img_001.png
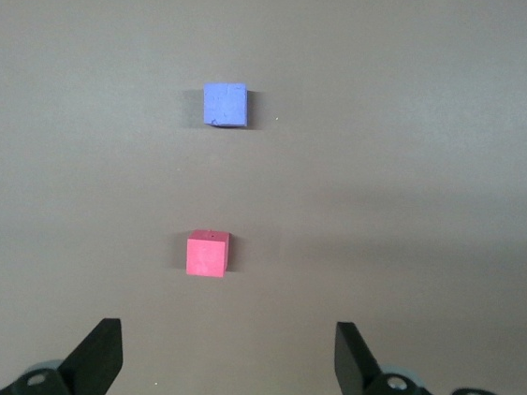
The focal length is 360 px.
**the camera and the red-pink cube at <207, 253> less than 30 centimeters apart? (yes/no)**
No.

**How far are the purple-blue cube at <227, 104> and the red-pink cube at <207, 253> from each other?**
I'd say 23.2 centimeters.

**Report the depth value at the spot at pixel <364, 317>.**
Roughly 64.4 centimeters from the viewpoint.

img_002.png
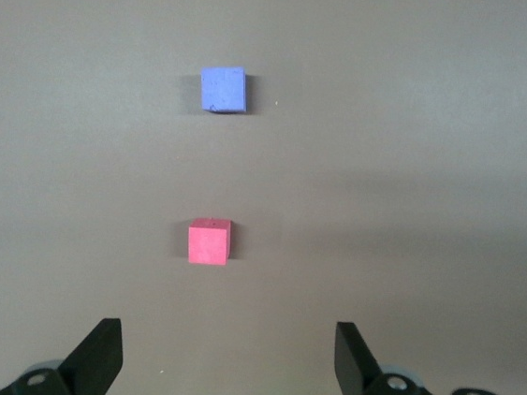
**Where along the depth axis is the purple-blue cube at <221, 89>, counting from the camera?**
About 52.4 centimeters from the camera.

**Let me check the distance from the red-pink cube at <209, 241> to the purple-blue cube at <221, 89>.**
Roughly 22.9 centimeters in a straight line.

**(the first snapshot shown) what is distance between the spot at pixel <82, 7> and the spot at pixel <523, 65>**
I'd say 70.0 centimeters.

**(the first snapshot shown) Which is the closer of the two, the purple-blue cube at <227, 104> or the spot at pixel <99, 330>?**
I'd say the spot at pixel <99, 330>.

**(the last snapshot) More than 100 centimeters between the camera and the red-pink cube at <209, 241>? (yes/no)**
No.

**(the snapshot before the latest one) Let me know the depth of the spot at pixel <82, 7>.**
That's 57.1 centimeters.

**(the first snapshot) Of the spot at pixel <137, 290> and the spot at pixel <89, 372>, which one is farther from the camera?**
Looks like the spot at pixel <137, 290>.

